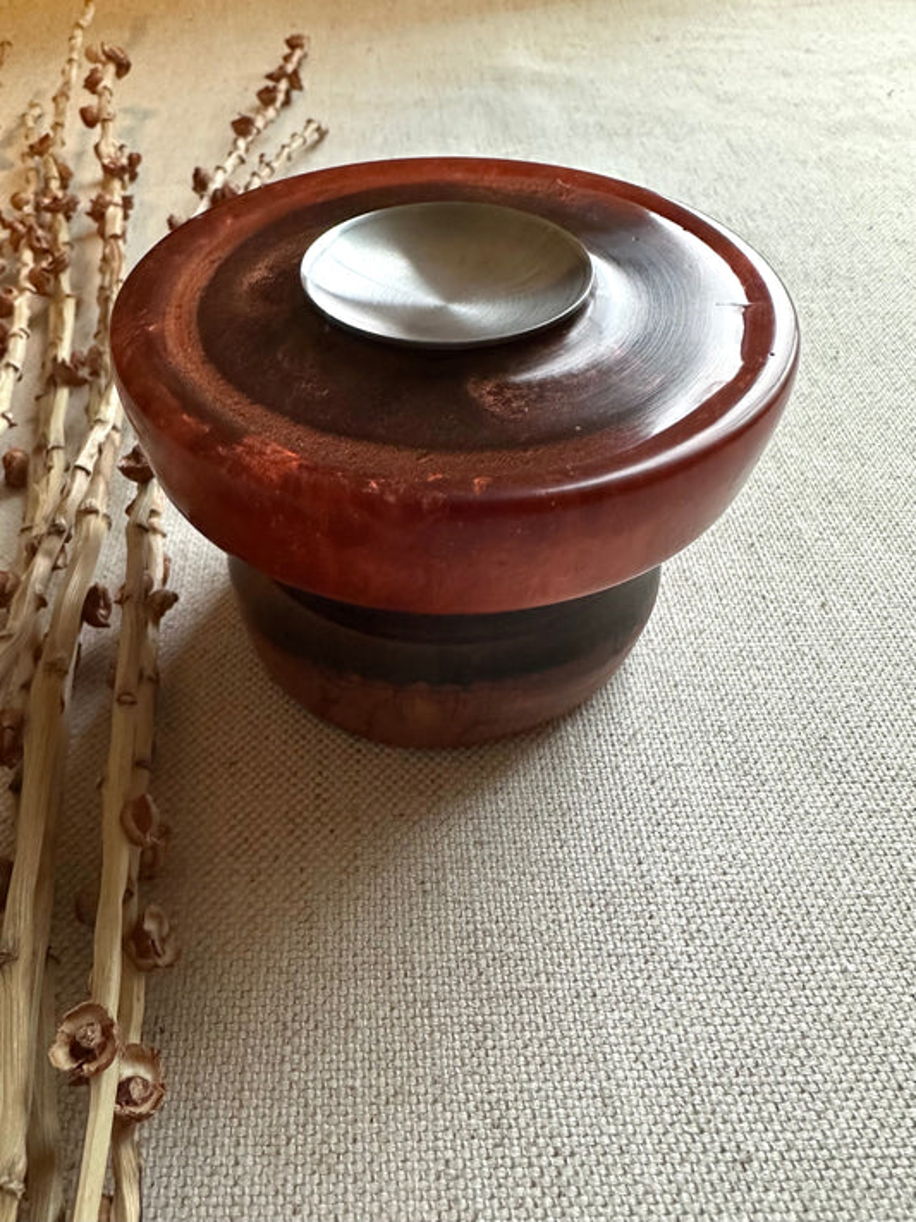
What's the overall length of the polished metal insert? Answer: I'd guess 38mm.
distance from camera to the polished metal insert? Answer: 216mm from the camera.
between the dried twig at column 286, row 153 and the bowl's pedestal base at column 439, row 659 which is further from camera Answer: The farther one is the dried twig.
